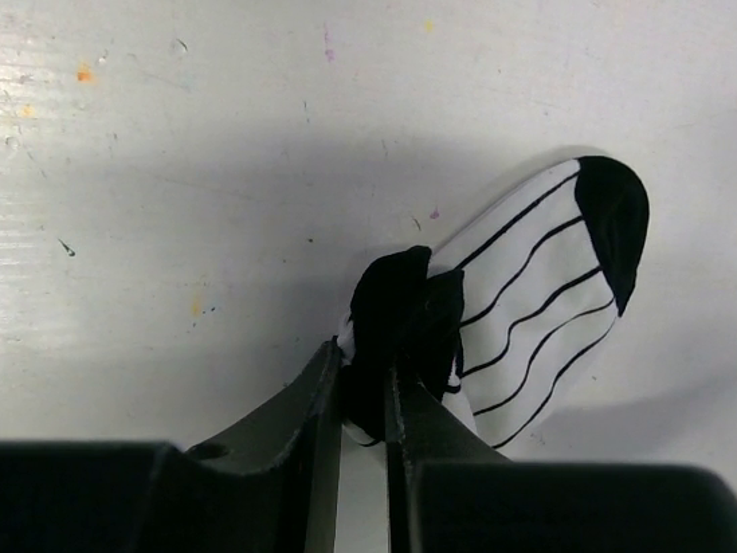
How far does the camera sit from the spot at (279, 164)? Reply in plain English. Looking through the camera, the spot at (279, 164) is about 140 millimeters away.
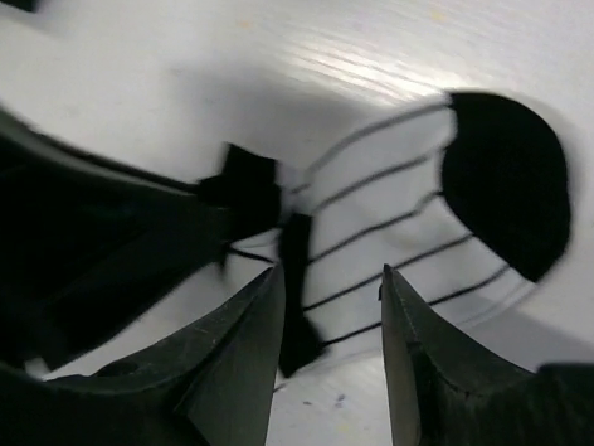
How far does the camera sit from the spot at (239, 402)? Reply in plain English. Looking through the camera, the spot at (239, 402) is about 96 millimeters away.
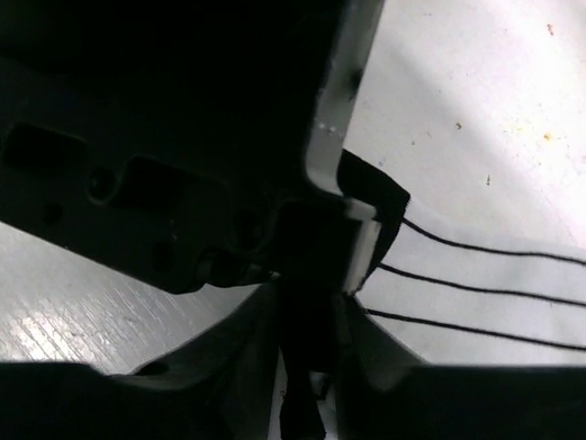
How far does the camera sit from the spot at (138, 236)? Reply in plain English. Looking through the camera, the spot at (138, 236) is about 62 millimeters away.
